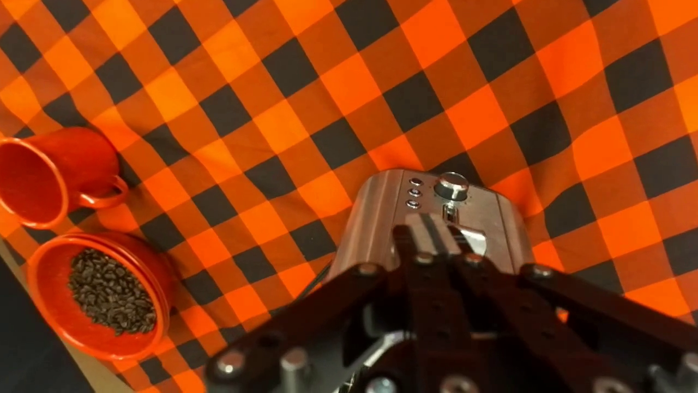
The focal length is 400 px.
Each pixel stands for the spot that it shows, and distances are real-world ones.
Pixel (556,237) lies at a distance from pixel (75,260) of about 0.540 m.
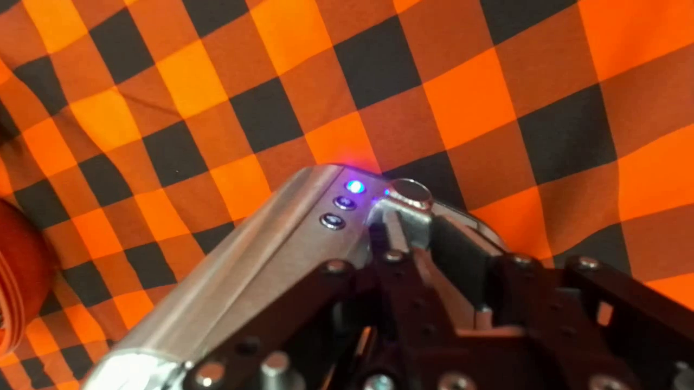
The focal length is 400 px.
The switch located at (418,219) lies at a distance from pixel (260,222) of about 0.070 m.
